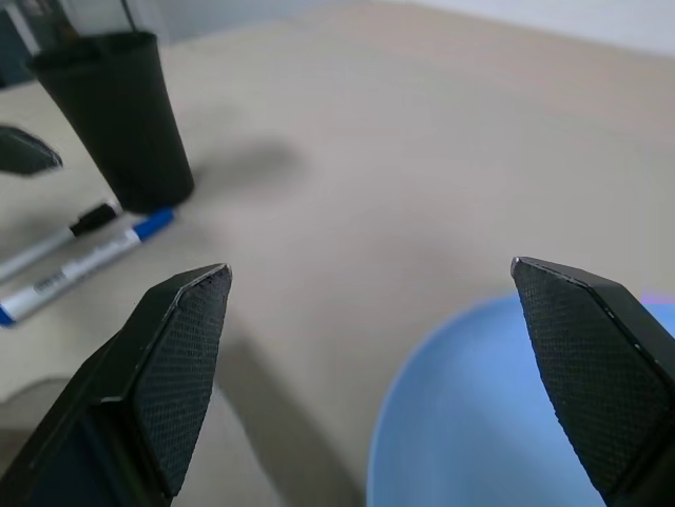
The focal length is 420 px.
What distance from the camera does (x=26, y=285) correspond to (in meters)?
0.28

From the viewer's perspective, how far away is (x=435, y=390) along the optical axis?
17.4 centimetres

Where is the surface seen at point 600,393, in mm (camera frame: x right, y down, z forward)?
(45, 23, 69)

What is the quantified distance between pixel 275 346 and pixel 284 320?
18mm

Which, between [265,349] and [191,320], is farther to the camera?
[265,349]

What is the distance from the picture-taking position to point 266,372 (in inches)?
8.25

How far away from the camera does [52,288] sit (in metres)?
0.27

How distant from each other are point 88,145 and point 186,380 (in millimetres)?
277

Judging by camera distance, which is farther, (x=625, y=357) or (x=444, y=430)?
(x=444, y=430)

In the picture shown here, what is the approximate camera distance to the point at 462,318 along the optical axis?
186mm

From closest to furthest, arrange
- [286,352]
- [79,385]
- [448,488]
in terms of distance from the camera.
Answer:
[79,385] → [448,488] → [286,352]

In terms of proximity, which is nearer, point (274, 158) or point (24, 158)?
point (24, 158)

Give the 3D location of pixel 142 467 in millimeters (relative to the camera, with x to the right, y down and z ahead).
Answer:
(-28, 32, 61)

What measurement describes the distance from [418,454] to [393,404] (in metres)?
0.02

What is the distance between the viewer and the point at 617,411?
6.5 cm

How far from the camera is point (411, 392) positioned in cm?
16.6

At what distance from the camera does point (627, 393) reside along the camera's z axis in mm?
63

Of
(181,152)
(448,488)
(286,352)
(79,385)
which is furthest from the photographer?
(181,152)

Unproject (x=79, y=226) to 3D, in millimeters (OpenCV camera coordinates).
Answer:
(-191, -20, 313)

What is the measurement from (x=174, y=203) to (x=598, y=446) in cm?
31.7

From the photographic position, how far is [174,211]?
32.9 cm

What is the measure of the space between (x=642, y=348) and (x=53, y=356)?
27.0cm
